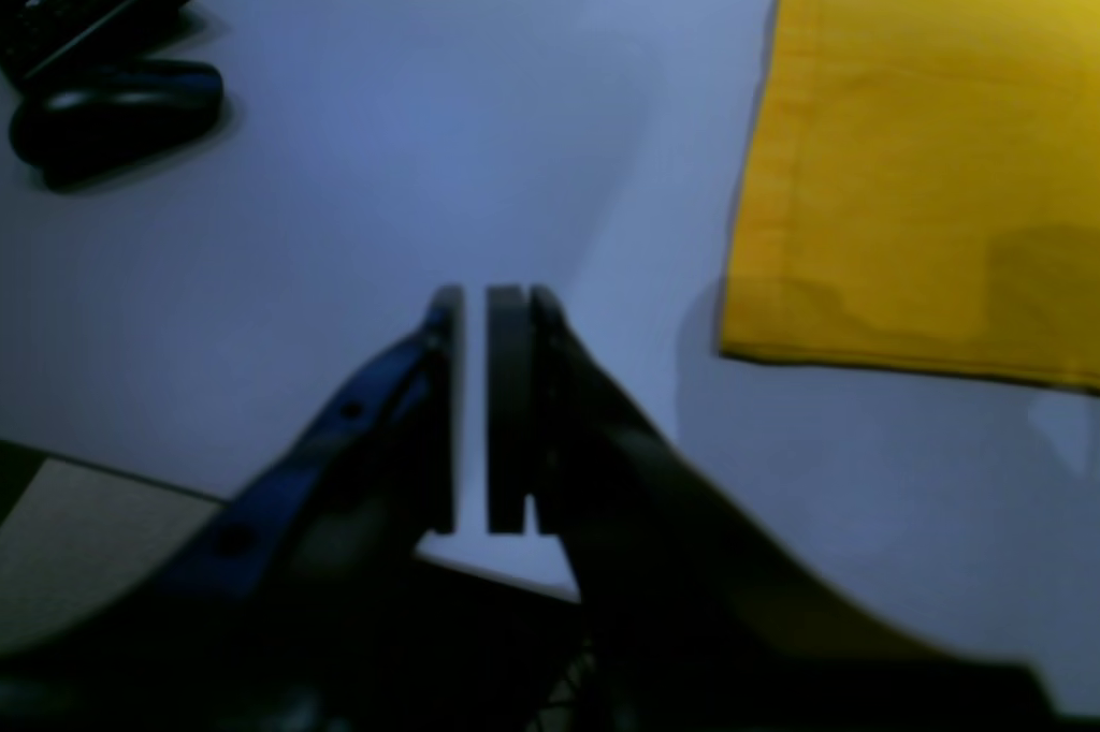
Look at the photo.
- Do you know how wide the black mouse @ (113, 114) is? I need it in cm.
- I'd say 5.2 centimeters.
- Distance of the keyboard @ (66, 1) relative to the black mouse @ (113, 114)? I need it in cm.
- My estimate is 16.5 centimeters.
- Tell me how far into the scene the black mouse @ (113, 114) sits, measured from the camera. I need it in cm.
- I'd say 30.7 centimeters.
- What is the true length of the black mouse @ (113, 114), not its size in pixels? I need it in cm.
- I'd guess 11.3 centimeters.
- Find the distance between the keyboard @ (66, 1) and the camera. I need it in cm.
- Around 39.1 centimeters.
